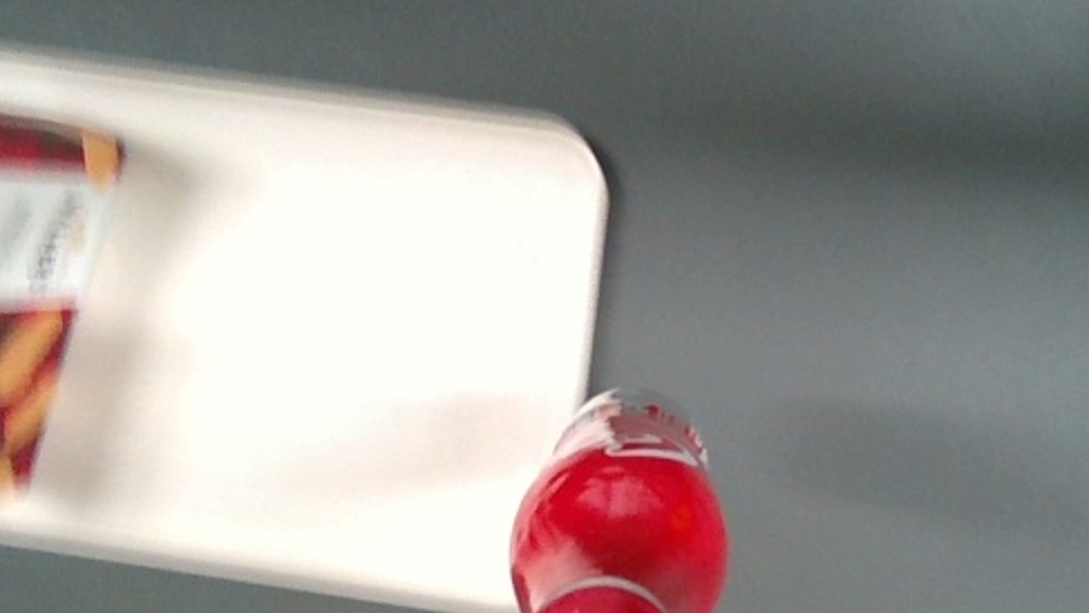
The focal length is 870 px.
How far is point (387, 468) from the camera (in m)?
0.474
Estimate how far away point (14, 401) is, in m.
0.441
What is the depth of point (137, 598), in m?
0.496
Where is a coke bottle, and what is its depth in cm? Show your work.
Position in the image: (620, 533)
Endpoints: (516, 588), (719, 594)
Span in the image = √((719 - 516)² + (594 - 588)²) = 203 px
Physical span ≈ 4.3 cm
Depth = focal length × physical span / span in the image = 870 × 4.3 / 203 = 18.4 cm
